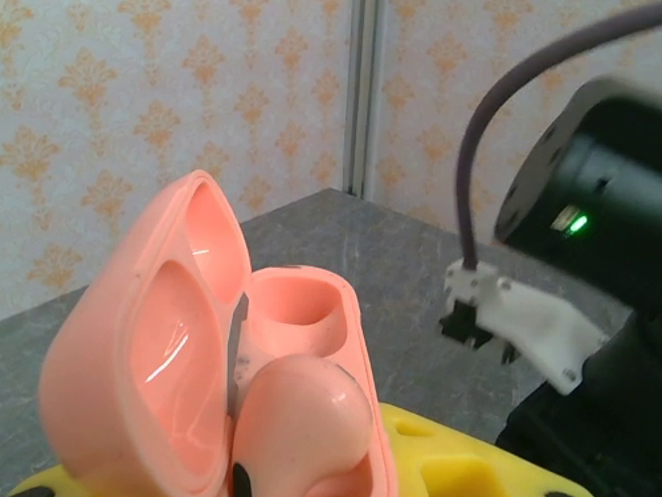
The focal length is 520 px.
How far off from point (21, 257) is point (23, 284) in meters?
0.03

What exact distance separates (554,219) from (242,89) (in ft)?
1.77

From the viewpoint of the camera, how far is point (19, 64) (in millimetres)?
442

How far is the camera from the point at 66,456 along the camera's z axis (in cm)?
5.3

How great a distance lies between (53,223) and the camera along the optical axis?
51.6 centimetres

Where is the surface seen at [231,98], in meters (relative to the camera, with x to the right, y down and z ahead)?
(-0.125, -0.186, 0.638)

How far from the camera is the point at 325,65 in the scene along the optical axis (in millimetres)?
746

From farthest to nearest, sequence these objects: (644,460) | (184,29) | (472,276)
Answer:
(184,29), (472,276), (644,460)

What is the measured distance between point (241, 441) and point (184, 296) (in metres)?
0.02

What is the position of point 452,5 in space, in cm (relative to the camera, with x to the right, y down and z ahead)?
(15.6, -31.4, 68.1)

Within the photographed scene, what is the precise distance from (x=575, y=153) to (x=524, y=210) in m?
0.02

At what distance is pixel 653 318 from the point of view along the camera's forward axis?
0.21 meters

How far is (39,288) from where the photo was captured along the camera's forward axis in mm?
528

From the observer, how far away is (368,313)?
21.63 inches

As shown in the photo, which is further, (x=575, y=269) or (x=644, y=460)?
(x=644, y=460)

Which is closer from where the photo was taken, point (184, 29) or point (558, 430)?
point (558, 430)

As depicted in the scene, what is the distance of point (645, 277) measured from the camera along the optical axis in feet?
0.59

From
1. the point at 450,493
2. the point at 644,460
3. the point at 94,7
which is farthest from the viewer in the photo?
the point at 94,7

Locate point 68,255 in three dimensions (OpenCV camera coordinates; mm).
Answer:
(-284, 7, 541)

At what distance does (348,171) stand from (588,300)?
409 millimetres

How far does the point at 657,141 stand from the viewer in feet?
0.55

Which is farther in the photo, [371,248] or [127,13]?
[371,248]

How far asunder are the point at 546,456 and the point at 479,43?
0.58m
